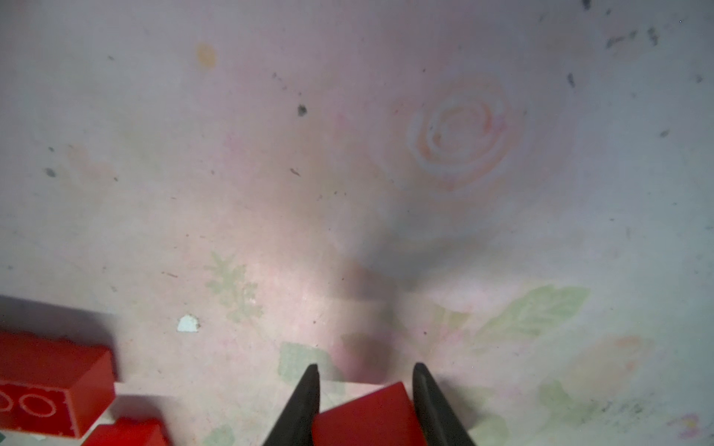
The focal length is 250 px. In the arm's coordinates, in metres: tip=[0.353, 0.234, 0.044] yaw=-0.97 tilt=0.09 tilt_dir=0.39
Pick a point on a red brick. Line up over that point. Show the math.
Red brick: pixel (367, 417)
Where the gripper would land: (362, 374)
Offset right in the image ≈ 0.002 m
Offset up in the image ≈ 0.001 m
Image right, in the arm's axes = (cos(yaw), sin(yaw)) = (cos(-0.97), sin(-0.97)) = (0.565, -0.825)
Image up, in the arm's axes = (-sin(yaw), cos(yaw)) = (0.825, 0.565)
Move = offset right · image right + offset up · image up = 0.002 · (0.565, -0.825) + 0.001 · (0.825, 0.565) = (0.002, -0.001) m
New position = tip + move = (0.353, 0.234) + (0.002, -0.001) = (0.355, 0.233) m
Distance to move = √(0.002² + (-0.001)²) = 0.002 m
Lined up to begin with (within 0.02 m)? 0.002 < 0.02, so yes
